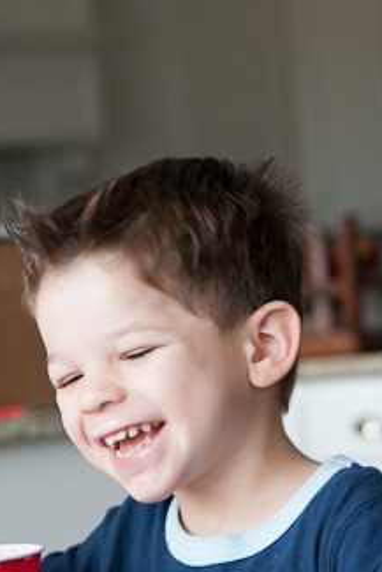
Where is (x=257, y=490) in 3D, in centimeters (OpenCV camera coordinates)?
(4, 13, 104)

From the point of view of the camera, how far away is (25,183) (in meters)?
5.71

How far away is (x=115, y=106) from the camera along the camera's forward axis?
230 inches

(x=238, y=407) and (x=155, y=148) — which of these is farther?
(x=155, y=148)

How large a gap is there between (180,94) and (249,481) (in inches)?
198

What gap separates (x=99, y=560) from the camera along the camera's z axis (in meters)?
1.12

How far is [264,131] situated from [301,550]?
5.31 metres

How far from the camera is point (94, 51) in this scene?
18.2 ft

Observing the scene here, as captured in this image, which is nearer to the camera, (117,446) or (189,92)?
(117,446)

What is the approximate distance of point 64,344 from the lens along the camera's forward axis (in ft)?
3.17

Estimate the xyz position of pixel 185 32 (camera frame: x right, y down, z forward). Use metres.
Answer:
(-0.02, -0.90, 6.05)

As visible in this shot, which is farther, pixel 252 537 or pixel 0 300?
pixel 0 300

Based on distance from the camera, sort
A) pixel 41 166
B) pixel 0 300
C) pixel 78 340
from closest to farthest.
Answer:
pixel 78 340 < pixel 0 300 < pixel 41 166

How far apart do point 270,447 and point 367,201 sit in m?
5.33

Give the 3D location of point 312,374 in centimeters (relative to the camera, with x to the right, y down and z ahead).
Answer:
(22, 16, 304)

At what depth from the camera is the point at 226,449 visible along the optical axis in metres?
1.03

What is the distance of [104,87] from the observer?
5836 millimetres

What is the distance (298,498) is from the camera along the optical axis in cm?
101

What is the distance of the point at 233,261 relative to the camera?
1019 millimetres

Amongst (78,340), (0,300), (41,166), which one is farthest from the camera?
(41,166)

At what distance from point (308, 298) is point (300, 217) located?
7.27ft

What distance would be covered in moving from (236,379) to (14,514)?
3.36 ft

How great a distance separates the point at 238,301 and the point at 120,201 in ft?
0.30
